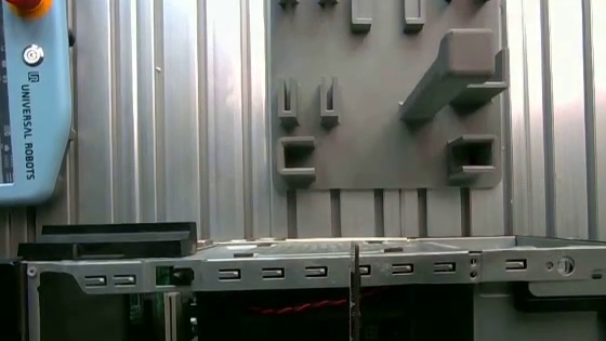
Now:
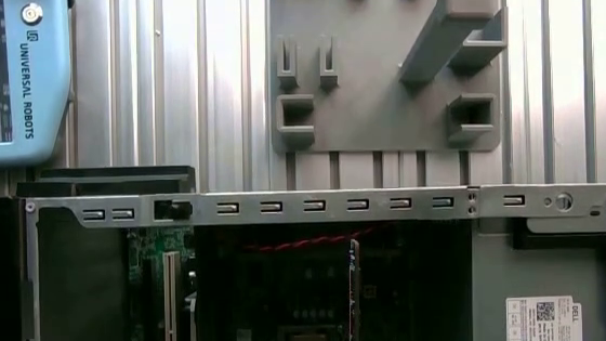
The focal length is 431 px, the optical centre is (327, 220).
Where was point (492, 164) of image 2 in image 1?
[494, 201]
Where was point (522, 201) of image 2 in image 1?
[523, 266]
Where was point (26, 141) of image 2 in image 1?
[27, 182]
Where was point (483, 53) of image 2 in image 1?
[484, 93]
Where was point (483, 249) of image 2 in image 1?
[484, 310]
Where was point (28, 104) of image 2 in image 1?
[29, 145]
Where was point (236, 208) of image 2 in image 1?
[238, 274]
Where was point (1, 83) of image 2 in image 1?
[2, 124]
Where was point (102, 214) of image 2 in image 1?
[103, 281]
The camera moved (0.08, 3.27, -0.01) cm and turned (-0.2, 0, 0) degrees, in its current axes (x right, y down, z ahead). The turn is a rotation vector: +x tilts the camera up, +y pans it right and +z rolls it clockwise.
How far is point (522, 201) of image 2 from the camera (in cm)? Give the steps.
Match in image 1: (523, 266)
Lens distortion: small
With the camera's turn undone = (523, 266) rotated by (0.2, 0, 0) degrees = (523, 264)
Disparity in y = 264 - 201 = 63 px
Pixels from centre = 264 - 220 = 44 px
Depth = (focal length × move down - pixels from centre × move ahead) / disparity = (431 × 3.27 - 44 × (-0.01)) / 63 = (1409.37 - (-0.44)) / 63 = 1409.81 / 63 = 22.4 cm
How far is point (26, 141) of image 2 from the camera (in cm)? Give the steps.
Match in image 1: (27, 182)
Lens distortion: small
With the camera's turn undone = (27, 182) rotated by (0.2, 0, 0) degrees = (27, 180)
Disparity in y = 180 - 141 = 39 px
Pixels from centre = 180 - 220 = -40 px
Depth = (focal length × move down - pixels from centre × move ahead) / disparity = (431 × 3.27 - (-40) × (-0.01)) / 39 = (1409.37 - 0.4) / 39 = 1408.97 / 39 = 36.1 cm
